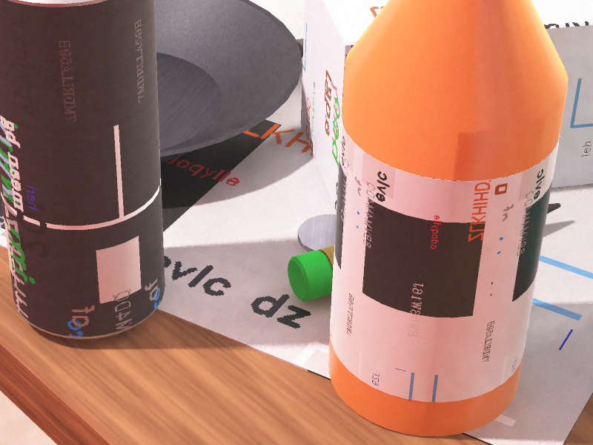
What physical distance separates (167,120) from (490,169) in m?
0.228

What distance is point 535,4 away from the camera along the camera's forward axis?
51.8 centimetres

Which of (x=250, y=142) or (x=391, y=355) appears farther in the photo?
(x=250, y=142)

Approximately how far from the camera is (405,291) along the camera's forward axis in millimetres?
404

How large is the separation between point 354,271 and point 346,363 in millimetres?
39

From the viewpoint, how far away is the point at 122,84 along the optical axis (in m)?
0.413

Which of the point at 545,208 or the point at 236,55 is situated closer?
the point at 545,208

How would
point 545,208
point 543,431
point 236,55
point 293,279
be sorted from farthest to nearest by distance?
1. point 236,55
2. point 293,279
3. point 543,431
4. point 545,208

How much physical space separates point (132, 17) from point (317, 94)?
15.1 cm

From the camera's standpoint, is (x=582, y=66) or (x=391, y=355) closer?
(x=391, y=355)

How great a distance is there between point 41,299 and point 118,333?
0.029 meters

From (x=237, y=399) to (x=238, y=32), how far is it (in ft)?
0.720

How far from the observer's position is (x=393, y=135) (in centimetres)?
37.7

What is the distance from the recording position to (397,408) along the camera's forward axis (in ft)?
1.417

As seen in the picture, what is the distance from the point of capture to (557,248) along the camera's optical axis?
519 millimetres

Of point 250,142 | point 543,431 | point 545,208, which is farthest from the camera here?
point 250,142

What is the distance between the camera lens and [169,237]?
517 millimetres

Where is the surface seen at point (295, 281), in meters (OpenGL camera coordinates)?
(0.000, -0.021, -0.487)

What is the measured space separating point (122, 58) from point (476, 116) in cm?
11.0

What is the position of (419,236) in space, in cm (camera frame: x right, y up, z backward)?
(3.5, -0.4, -39.1)

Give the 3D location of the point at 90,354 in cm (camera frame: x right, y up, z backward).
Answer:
(-7.0, -4.5, -46.5)

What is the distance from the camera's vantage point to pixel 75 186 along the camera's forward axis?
42.6 cm

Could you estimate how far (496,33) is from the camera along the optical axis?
1.203 feet
